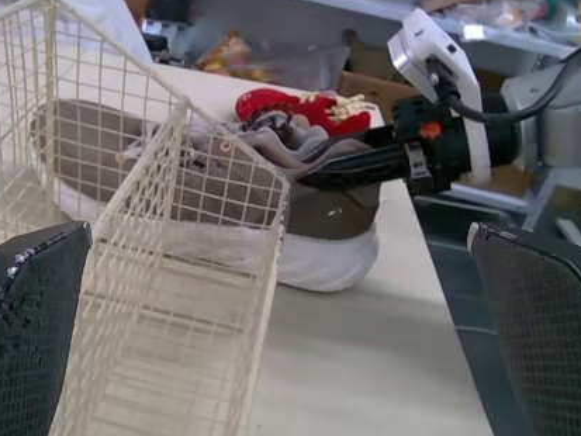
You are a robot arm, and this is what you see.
(1) Estimate how far the surface at (411,48) lies from the surface at (232,277) in the physical scene. Measure in centimetres. Format: JSON
Solution: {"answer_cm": 19.0}
(2) In this picture, how far from the camera is the surface at (564,417)? Measure in centimetres. Format: JSON
Solution: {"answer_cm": 7.9}
(3) Now find how far the surface at (187,266) is from the surface at (311,116). Measure in centimetres. Format: JSON
Solution: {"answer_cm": 24.3}
(4) What distance is the surface at (369,123) from the camera at? Measure in centimetres. Format: JSON
Solution: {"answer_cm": 56.2}
(5) If you stretched a string from the surface at (564,417) straight to the surface at (325,435), how long would it be? Measure in centimetres. Format: JSON
Solution: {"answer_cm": 25.1}
(6) Nearer to camera: the surface at (411,48), or the surface at (232,277)? Format: JSON
Solution: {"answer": "surface at (411,48)"}
(7) Is the surface at (325,435) nearer to the point the photo was taken from than the surface at (311,116)? Format: JSON
Solution: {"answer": true}
(8) how about the surface at (187,266), is it farther than 20 centimeters from the camera
Format: JSON
Solution: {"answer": true}
